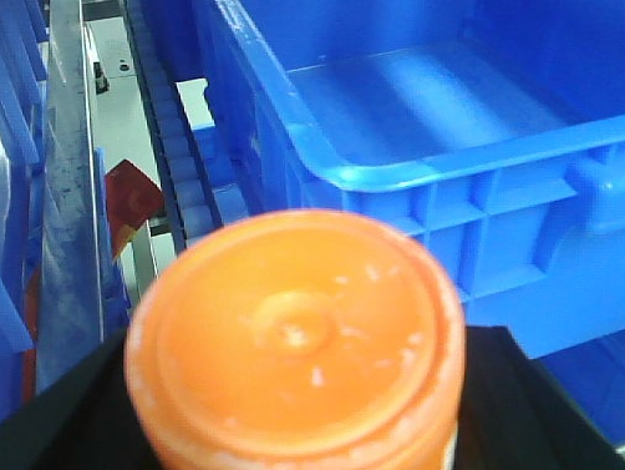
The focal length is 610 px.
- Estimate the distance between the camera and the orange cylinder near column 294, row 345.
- 8.5 cm
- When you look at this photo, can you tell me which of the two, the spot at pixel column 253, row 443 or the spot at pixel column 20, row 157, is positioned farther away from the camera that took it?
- the spot at pixel column 20, row 157
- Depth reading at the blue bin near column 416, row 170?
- 22.3 cm
